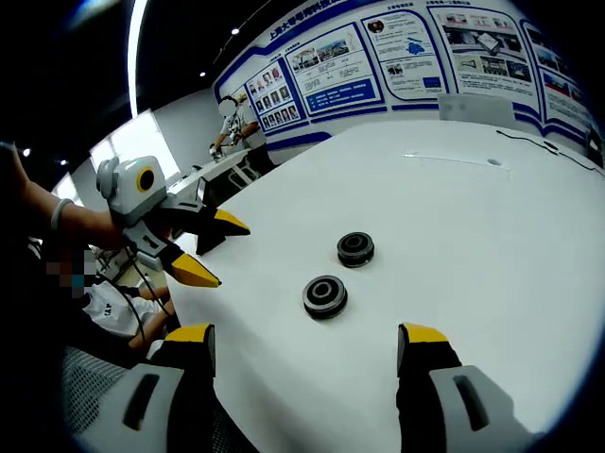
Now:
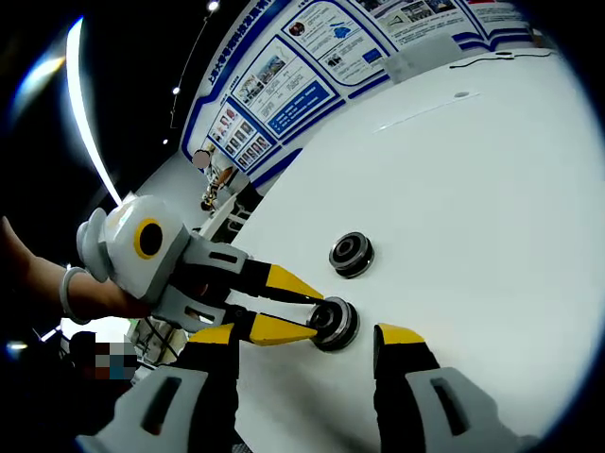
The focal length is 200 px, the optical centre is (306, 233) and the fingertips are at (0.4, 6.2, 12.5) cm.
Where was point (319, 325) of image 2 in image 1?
[316, 293]
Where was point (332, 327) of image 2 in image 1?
[326, 300]
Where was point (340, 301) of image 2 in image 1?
[339, 282]
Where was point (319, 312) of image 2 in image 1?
[319, 284]
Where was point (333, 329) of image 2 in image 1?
[325, 302]
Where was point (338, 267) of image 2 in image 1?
[343, 255]
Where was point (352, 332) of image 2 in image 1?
[339, 309]
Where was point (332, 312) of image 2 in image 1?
[330, 288]
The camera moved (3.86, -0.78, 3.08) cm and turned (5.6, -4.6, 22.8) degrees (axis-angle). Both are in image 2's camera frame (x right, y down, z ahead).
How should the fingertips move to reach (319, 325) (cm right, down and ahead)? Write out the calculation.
Match in image 1: (316, 293)
Lens distortion: small
Corrected for the turn = (316, 293) rotated by (-5.6, 4.6, -22.8) degrees = (360, 303)
Parallax in x = 360 − 319 = 41 px
Pixels from centre = 360 − 306 = 54 px
Depth = (focal length × move right − pixels from centre × move ahead) ÷ parallax = (200 × 3.86 − 54 × 3.08) ÷ 41 = (772 − 166.32) ÷ 41 = 605.68 ÷ 41 = 14.8 cm
Right of the camera ≈ 1.1 cm
Down from the camera ≈ 7.4 cm
From the fingertips = (right, down, depth) − fingertips = (1.1, 7.4, 14.8) − (0.4, 6.2, 12.5) = (0.7, 1.2, 2.3) cm
Would closing now pinch that exact spot? no
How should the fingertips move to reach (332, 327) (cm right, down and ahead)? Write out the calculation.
Match in image 1: (326, 300)
Lens distortion: small
Corrected for the turn = (326, 300) rotated by (-5.6, 4.6, -22.8) degrees = (373, 306)
Parallax in x = 373 − 332 = 41 px
Pixels from centre = 373 − 306 = 67 px
Depth = (focal length × move right − pixels from centre × move ahead) ÷ parallax = (200 × 3.86 − 67 × 3.08) ÷ 41 = (772 − 206.36) ÷ 41 = 565.64 ÷ 41 = 13.8 cm
Right of the camera ≈ 2.0 cm
Down from the camera ≈ 7.1 cm
From the fingertips = (right, down, depth) − fingertips = (2.0, 7.1, 13.8) − (0.4, 6.2, 12.5) = (1.6, 0.9, 1.3) cm
Would closing now pinch that exact spot? maybe
